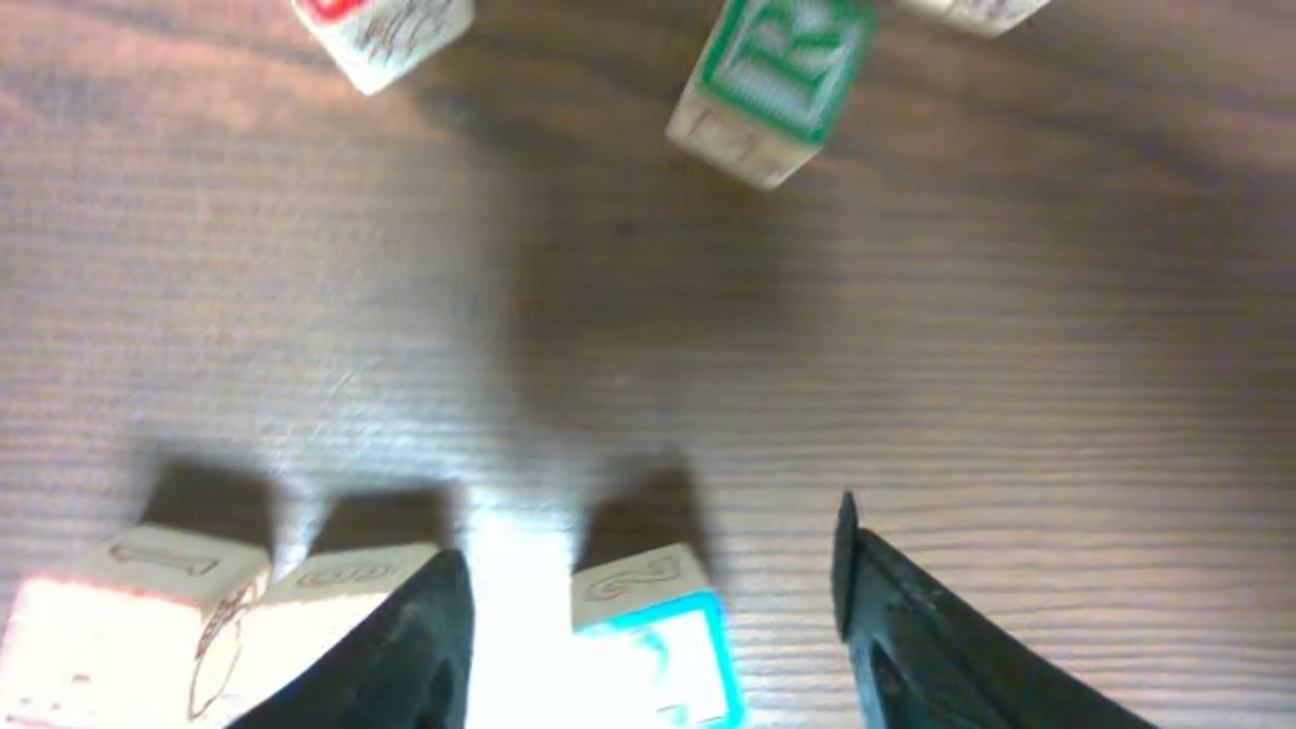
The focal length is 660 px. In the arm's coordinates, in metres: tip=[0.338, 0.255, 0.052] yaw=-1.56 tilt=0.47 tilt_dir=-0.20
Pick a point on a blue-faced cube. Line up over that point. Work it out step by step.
Blue-faced cube: pixel (644, 600)
Spot straight below the gripper: (615, 516)
Gap right in the image ≈ 0.004 m
Gap up in the image ≈ -0.011 m
Image right, in the arm's axes = (cos(yaw), sin(yaw)) = (cos(-1.56), sin(-1.56)) = (0.011, -1.000)
Image up, in the arm's axes = (-sin(yaw), cos(yaw)) = (1.000, 0.011)
Move = gap right · image right + gap up · image up = 0.004 · (0.011, -1.000) + (-0.011) · (1.000, 0.011) = (-0.011, -0.004) m
New position = tip + move = (0.338, 0.255) + (-0.011, -0.004) = (0.327, 0.251) m
Distance to move = √((-0.011)² + (-0.004)²) = 0.012 m
Lined up already (within 0.02 m)? 0.012 < 0.02, so yes
